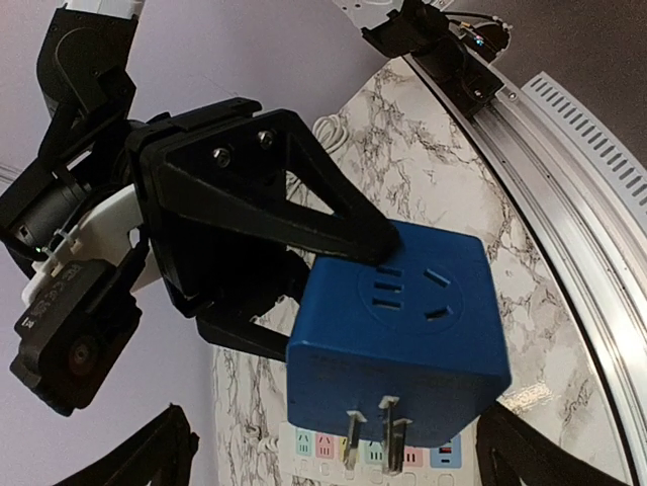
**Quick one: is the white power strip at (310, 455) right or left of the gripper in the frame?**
left

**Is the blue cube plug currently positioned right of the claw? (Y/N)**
Y

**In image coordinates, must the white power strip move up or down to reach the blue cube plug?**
up

